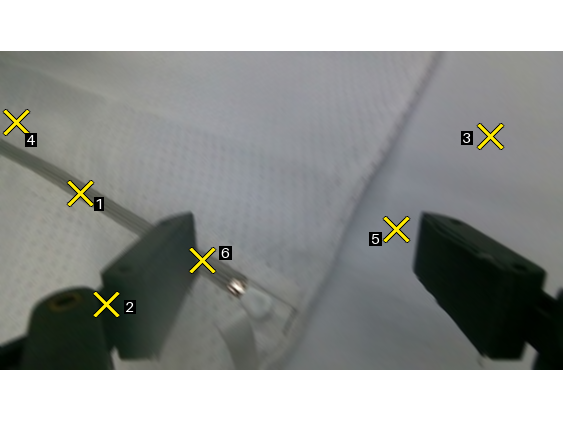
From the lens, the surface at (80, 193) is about 18.2 centimetres away.
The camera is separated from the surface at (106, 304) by 6.6 centimetres.
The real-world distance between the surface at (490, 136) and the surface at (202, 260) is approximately 18.9 centimetres.
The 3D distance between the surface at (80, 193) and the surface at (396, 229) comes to 19.3 centimetres.
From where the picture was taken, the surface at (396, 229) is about 15.6 centimetres away.
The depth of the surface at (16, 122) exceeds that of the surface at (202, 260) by 7.3 centimetres.
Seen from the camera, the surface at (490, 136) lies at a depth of 17.9 centimetres.
